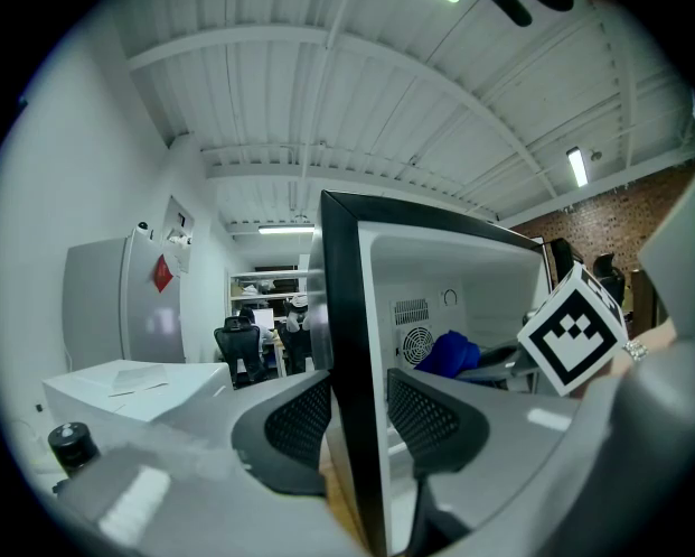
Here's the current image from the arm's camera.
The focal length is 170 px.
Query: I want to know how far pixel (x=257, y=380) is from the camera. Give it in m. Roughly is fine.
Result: Pixel (x=257, y=380) sits about 1.78 m away.
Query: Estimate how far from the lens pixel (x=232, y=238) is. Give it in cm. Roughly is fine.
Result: Roughly 328 cm from the viewpoint.
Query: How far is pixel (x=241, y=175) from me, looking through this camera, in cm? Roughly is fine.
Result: Roughly 172 cm.
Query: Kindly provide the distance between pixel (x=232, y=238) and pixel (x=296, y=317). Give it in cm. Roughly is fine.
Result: That's roughly 297 cm.
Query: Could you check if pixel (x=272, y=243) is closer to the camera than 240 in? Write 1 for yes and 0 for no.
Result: 1
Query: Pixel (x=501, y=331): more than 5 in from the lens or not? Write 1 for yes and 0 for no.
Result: 1
